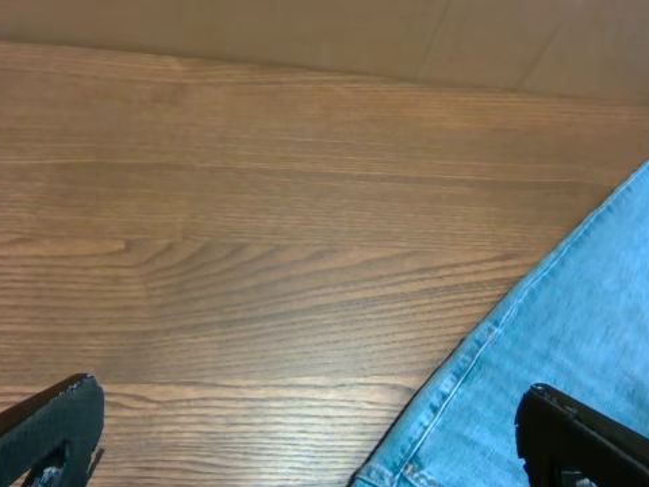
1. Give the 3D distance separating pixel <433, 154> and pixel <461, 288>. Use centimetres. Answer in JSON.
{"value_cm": 16.7}
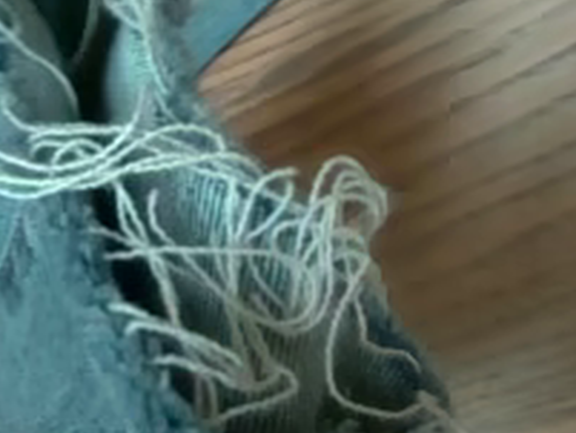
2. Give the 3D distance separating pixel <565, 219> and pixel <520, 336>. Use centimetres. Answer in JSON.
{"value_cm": 3.5}
